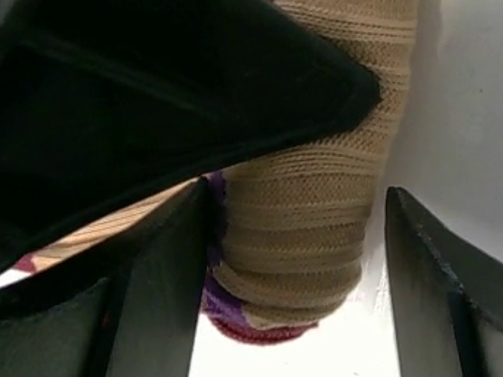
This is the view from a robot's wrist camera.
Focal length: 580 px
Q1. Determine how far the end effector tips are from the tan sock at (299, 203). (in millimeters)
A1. 17

